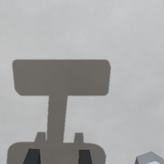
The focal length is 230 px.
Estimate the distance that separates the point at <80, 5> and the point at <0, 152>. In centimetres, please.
15.1 cm
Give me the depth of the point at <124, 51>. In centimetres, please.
18.1 cm
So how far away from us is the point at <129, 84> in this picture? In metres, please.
0.191 m
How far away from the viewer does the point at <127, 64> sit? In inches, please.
7.3 in
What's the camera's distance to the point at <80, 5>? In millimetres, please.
168 mm
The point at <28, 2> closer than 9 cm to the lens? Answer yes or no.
no
